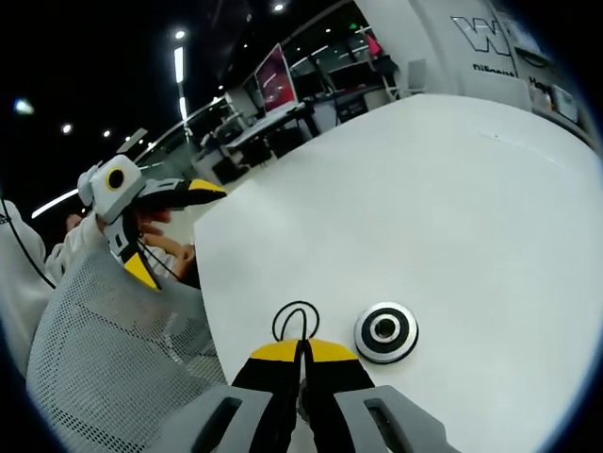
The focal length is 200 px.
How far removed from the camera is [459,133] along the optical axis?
0.844 ft

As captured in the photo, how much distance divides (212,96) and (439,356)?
197.30 inches

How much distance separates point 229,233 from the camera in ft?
1.070

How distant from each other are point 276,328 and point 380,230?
0.448 ft

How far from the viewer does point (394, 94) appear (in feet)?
5.308

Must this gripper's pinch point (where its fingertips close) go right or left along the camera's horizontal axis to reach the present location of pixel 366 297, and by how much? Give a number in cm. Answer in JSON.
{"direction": "right", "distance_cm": 4.6}

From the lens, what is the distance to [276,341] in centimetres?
15.4

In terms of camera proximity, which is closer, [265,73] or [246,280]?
[246,280]

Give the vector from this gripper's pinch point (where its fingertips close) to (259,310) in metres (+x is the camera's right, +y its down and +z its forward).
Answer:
(-0.048, 0.009, 0.059)

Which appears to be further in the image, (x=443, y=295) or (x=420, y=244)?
(x=420, y=244)

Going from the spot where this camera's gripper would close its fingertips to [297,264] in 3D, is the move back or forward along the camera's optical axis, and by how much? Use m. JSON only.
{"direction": "forward", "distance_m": 0.082}

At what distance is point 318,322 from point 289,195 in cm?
22.6

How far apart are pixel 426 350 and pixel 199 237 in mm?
422

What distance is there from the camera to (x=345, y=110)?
164.2 cm

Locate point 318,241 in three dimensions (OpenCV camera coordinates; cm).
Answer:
(1.6, 0.3, 21.9)

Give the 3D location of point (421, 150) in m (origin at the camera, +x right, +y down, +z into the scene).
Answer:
(0.192, -0.144, 0.263)

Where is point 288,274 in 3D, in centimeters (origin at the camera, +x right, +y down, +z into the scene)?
(-1.6, 3.7, 20.3)

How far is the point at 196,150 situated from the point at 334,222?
4.209 m

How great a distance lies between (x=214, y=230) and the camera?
1.199 ft

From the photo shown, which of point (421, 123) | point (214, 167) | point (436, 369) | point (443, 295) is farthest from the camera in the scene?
point (214, 167)

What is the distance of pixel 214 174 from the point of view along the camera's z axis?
123.16 inches

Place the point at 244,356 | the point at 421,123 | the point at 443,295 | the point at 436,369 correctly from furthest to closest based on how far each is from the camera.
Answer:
the point at 421,123
the point at 244,356
the point at 443,295
the point at 436,369

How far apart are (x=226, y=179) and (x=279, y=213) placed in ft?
11.067

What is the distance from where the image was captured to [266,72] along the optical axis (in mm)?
548

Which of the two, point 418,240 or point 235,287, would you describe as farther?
point 235,287

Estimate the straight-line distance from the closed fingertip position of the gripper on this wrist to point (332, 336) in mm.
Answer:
25

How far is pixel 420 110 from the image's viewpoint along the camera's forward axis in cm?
41.6
